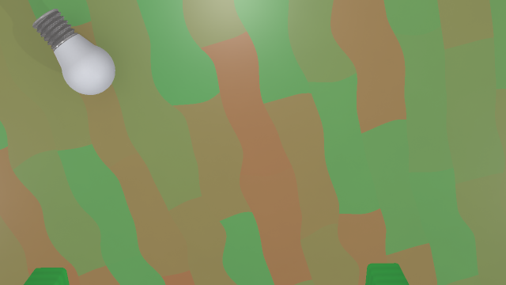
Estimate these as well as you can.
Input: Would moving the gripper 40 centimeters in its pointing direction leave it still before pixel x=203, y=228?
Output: no
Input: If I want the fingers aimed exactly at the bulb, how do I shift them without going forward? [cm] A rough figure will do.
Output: left by 8 and up by 4
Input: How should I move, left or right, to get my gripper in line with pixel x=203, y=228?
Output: left
